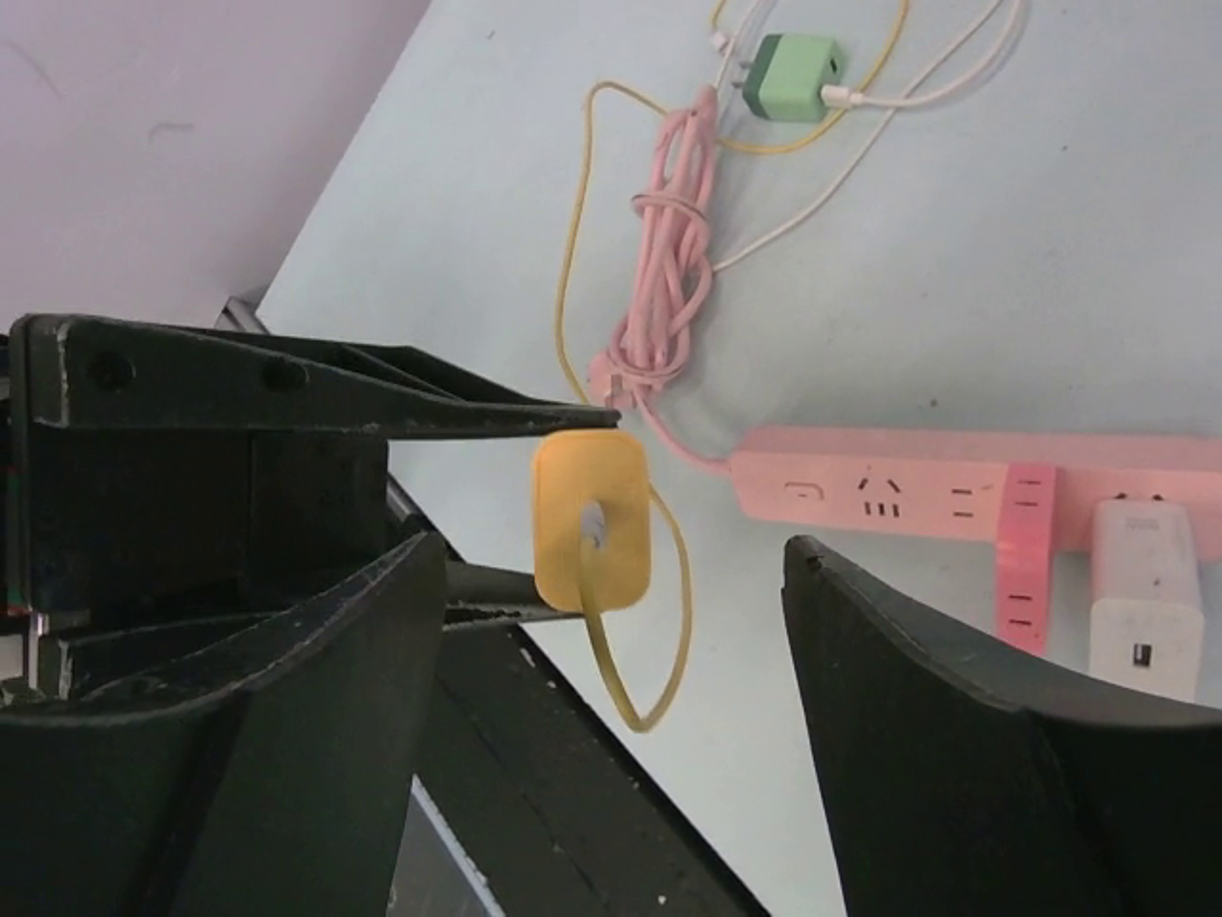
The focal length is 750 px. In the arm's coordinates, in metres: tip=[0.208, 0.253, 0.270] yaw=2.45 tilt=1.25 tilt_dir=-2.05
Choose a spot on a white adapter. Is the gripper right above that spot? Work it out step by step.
White adapter: at (1148, 619)
Going straight down, the gripper lands at: (902, 628)
Error right in the image ≈ 0.095 m
Error up in the image ≈ -0.006 m
Image right, in the arm's axes = (cos(yaw), sin(yaw)) = (cos(2.45), sin(2.45)) = (-0.770, 0.638)
Image up, in the arm's axes = (-sin(yaw), cos(yaw)) = (-0.638, -0.770)
Move = error right × image right + error up × image up = 0.095 × (-0.770, 0.638) + (-0.006) × (-0.638, -0.770) = (-0.069, 0.065) m
Goal = tip + move = (0.208, 0.253) + (-0.069, 0.065) = (0.139, 0.318) m
Distance to move = √((-0.069)² + 0.065²) = 0.095 m
Lined up (within 0.02 m)? 0.095 ≥ 0.02, so no
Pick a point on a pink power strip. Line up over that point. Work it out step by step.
Pink power strip: at (1020, 491)
Going straight down, the gripper lands at: (902, 628)
Error right in the image ≈ 0.064 m
Error up in the image ≈ 0.041 m
Image right, in the arm's axes = (cos(yaw), sin(yaw)) = (cos(2.45), sin(2.45)) = (-0.770, 0.638)
Image up, in the arm's axes = (-sin(yaw), cos(yaw)) = (-0.638, -0.770)
Move = error right × image right + error up × image up = 0.064 × (-0.770, 0.638) + 0.041 × (-0.638, -0.770) = (-0.075, 0.009) m
Goal = tip + move = (0.208, 0.253) + (-0.075, 0.009) = (0.133, 0.262) m
Distance to move = √((-0.075)² + 0.009²) = 0.076 m
Lined up to begin with (within 0.02 m)? 0.076 ≥ 0.02, so no
